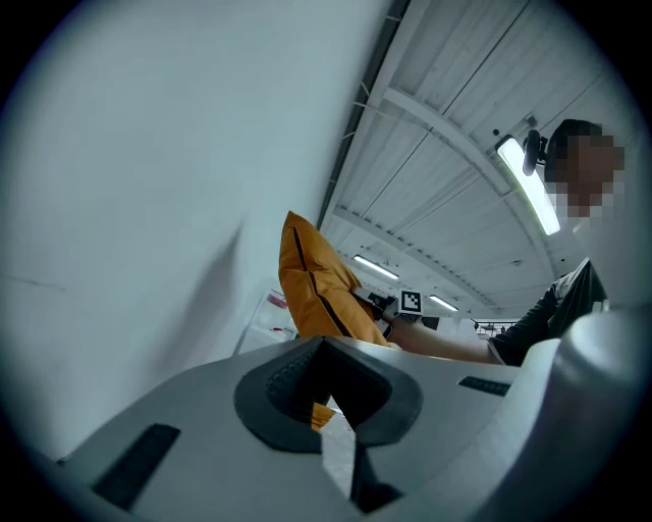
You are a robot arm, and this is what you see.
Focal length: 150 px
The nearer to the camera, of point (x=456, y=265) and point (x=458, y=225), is point (x=458, y=225).
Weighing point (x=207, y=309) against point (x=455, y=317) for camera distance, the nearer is point (x=207, y=309).
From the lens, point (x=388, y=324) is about 0.35 m away.
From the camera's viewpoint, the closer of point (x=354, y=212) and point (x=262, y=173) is point (x=262, y=173).
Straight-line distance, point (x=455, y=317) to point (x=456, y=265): 3.01 m.
